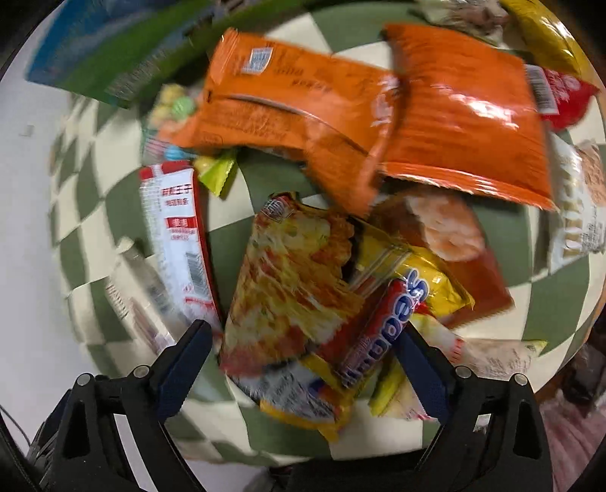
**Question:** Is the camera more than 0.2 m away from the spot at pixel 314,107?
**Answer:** no

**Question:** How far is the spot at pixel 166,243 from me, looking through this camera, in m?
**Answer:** around 0.12 m

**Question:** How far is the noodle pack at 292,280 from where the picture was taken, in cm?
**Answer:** around 9 cm

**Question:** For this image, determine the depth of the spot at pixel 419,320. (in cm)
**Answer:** around 9 cm

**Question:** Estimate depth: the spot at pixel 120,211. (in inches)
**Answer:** around 5 in

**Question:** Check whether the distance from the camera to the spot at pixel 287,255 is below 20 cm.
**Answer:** yes

